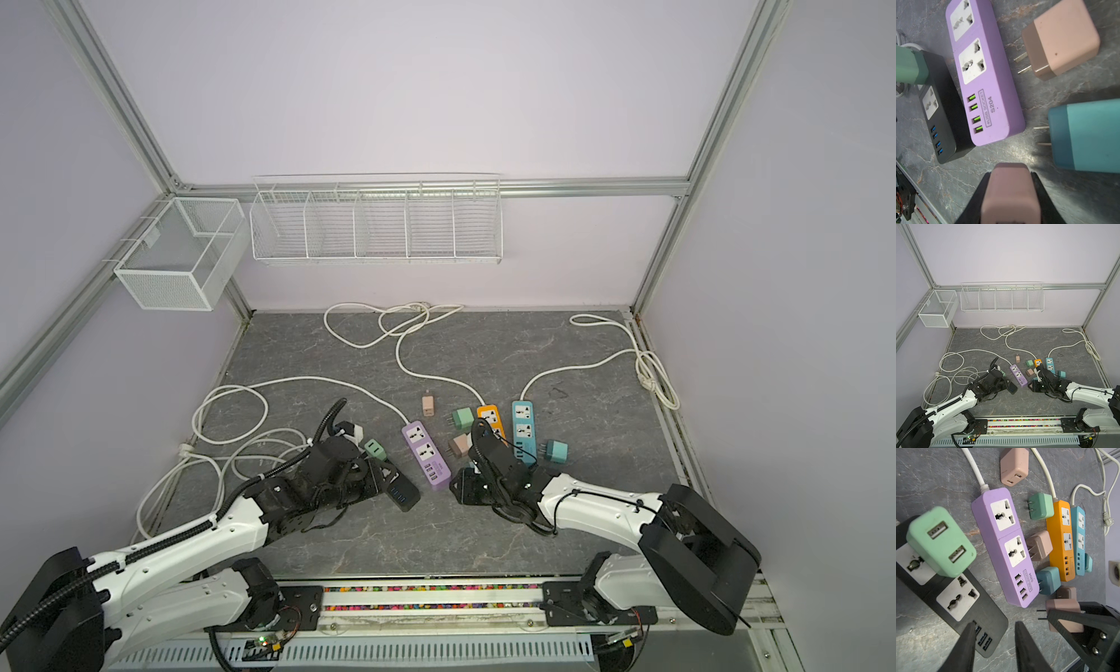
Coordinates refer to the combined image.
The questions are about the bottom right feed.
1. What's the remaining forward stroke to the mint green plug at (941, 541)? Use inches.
Roughly 0.5 in.
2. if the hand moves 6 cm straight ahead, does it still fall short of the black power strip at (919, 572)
Nope.
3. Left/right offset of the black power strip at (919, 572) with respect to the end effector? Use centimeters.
6.2 cm to the left.
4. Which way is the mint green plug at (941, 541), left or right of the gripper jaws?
Left.
